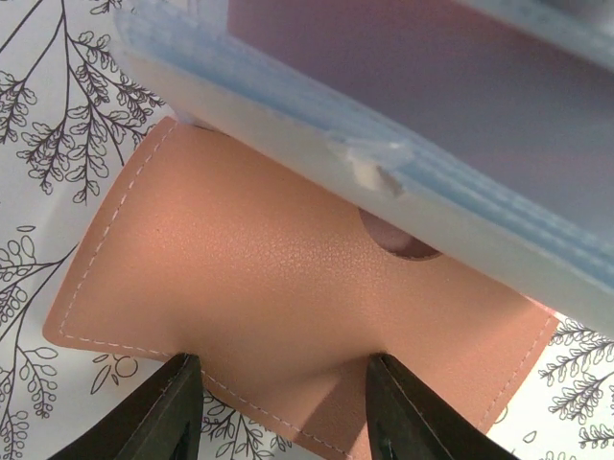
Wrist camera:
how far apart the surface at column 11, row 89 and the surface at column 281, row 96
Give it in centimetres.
About 6.1 cm.
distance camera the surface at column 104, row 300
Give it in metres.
I'd say 0.090 m.
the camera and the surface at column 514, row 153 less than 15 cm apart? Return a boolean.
True
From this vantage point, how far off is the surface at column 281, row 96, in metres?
0.095 m from the camera.
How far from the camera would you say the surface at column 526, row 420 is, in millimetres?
Approximately 112 mm.
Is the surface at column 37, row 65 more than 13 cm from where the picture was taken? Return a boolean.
False
